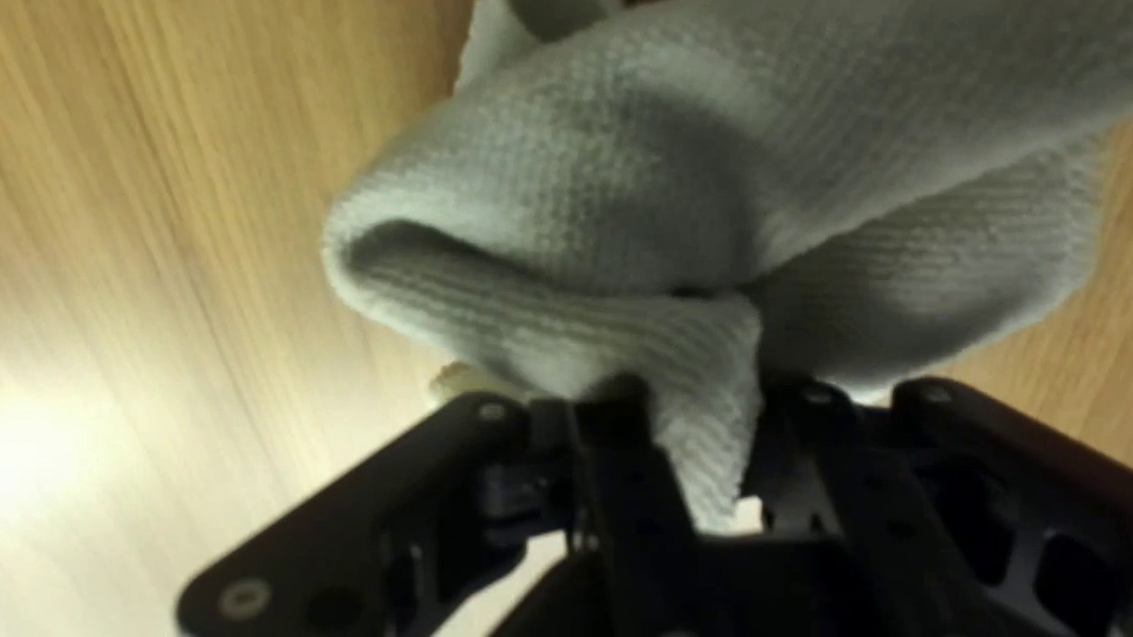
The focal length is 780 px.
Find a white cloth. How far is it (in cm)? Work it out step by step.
Position in the image: (586, 181)
Opposite edges: (324, 261), (1098, 217)
Size in pixels = √((1098 − 324)² + (261 − 217)²) = 775 px
True size ≈ 13.1 cm
Depth = focal length × true size ÷ size in pixels = 780 × 13.1 ÷ 775 = 13.2 cm
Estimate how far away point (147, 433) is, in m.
0.263
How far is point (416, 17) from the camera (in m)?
0.164
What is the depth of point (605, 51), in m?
0.116
